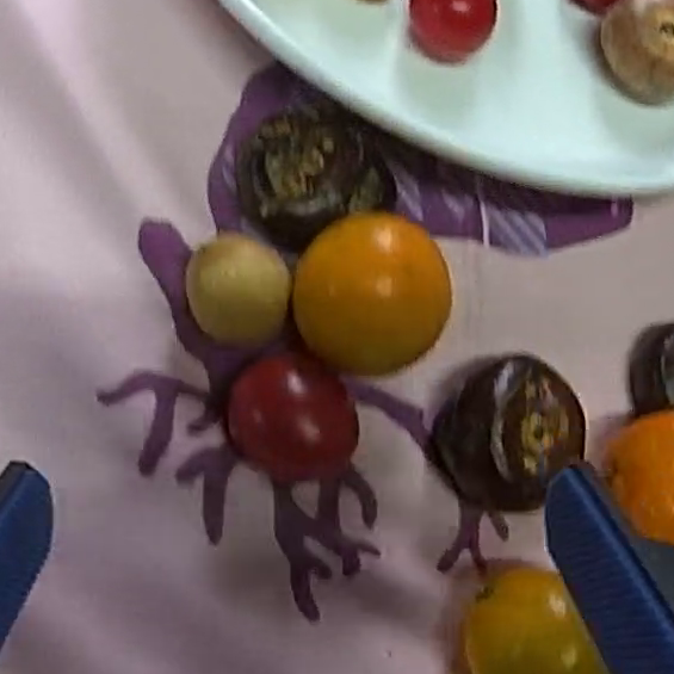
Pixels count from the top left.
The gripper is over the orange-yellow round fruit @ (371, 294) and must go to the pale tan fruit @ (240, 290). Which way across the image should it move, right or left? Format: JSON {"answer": "left"}
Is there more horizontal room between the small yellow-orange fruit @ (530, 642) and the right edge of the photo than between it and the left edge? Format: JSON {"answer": "no"}
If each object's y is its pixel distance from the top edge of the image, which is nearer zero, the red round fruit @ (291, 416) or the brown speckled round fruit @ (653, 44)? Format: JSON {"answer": "the brown speckled round fruit"}
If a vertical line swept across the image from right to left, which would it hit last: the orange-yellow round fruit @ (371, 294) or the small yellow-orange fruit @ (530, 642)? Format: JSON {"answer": "the orange-yellow round fruit"}
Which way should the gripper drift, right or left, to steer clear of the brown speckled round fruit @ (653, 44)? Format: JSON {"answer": "left"}
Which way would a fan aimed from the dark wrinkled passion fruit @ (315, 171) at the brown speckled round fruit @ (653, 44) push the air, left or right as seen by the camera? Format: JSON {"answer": "right"}
